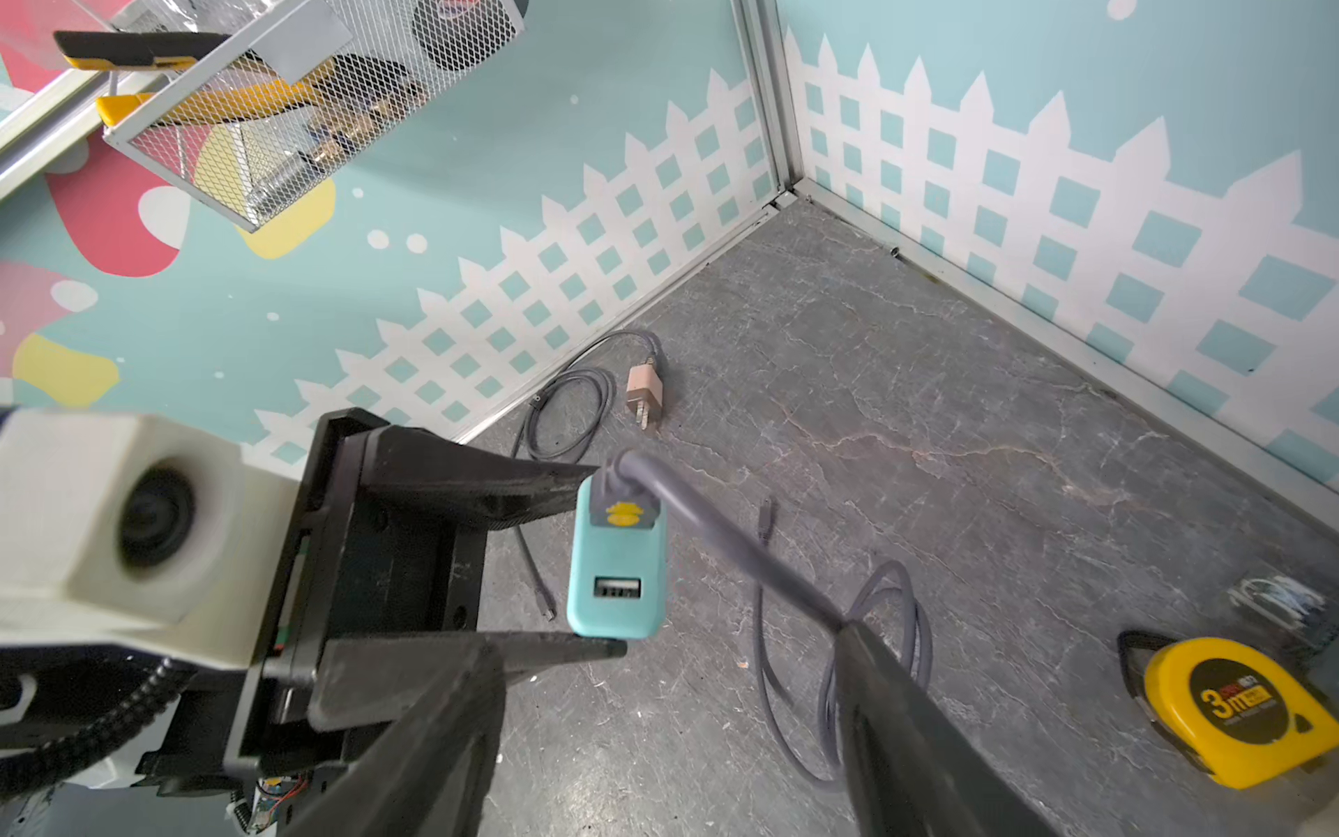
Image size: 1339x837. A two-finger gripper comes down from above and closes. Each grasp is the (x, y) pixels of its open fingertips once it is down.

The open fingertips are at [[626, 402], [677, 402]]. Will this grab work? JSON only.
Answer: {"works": true}

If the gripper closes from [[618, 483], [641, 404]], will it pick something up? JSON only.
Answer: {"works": false, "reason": "finger_hits_object"}

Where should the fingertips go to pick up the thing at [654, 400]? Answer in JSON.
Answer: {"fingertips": [[636, 440], [662, 366]]}

